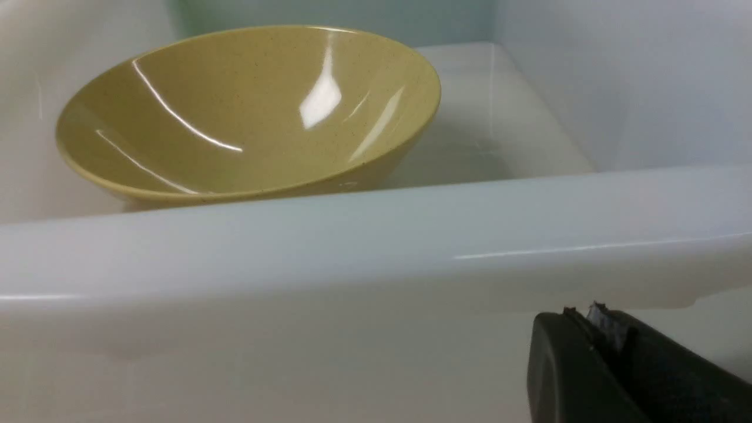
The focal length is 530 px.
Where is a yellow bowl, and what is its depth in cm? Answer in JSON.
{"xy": [262, 112], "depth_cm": 39.9}
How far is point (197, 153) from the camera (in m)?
0.372
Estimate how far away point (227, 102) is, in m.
0.393
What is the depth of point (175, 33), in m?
0.548
